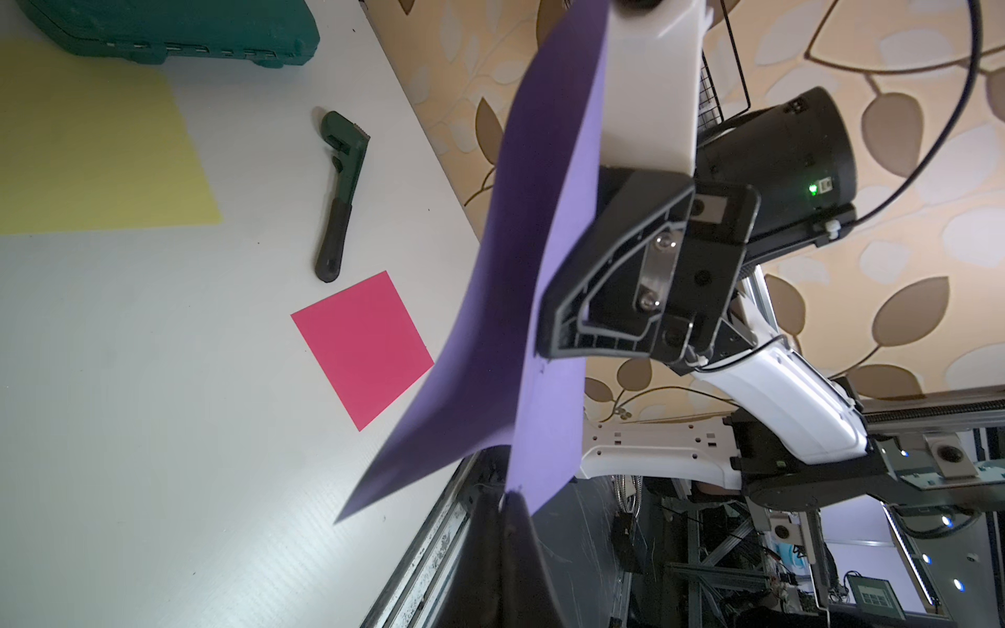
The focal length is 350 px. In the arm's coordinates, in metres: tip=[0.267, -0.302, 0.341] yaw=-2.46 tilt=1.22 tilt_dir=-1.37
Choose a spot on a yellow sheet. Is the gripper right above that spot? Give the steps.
Yellow sheet: at (92, 148)
Going straight down, the gripper lands at: (171, 522)
Gap right in the picture ≈ -0.145 m
Gap up in the picture ≈ 0.252 m
Picture right, in the arm's axes = (cos(yaw), sin(yaw)) = (cos(-2.46), sin(-2.46)) = (-0.777, -0.630)
Picture up, in the arm's axes = (-sin(yaw), cos(yaw)) = (0.630, -0.777)
Move = gap right × picture right + gap up × picture up = -0.145 × (-0.777, -0.630) + 0.252 × (0.630, -0.777) = (0.271, -0.104) m
Target = tip + move = (0.267, -0.302) + (0.271, -0.104) = (0.538, -0.406) m
Length of the move = √(0.271² + (-0.104)²) = 0.290 m
Lined up (within 0.02 m)? 0.290 ≥ 0.02, so no
